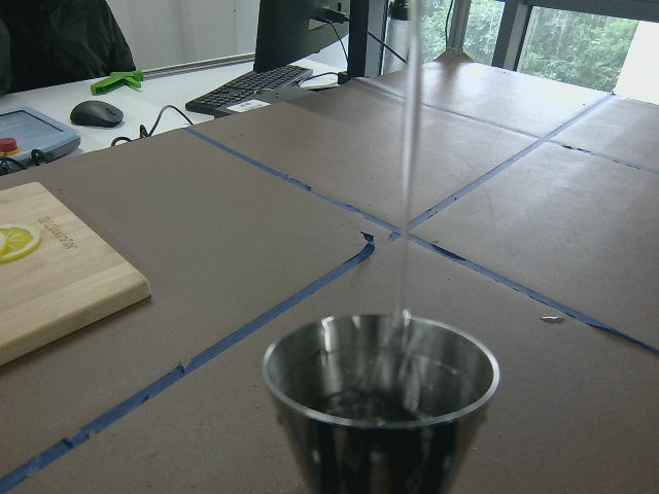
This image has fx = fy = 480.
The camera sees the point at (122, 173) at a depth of 58.3 centimetres.
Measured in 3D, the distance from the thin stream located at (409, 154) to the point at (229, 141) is 25.6 centimetres.
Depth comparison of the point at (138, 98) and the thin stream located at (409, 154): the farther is the point at (138, 98).
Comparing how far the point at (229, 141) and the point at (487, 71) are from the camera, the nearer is the point at (229, 141).
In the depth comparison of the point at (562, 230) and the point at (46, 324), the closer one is the point at (46, 324).
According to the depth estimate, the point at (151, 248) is 45.6 centimetres from the camera.
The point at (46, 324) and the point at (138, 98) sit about 93.0 centimetres from each other.
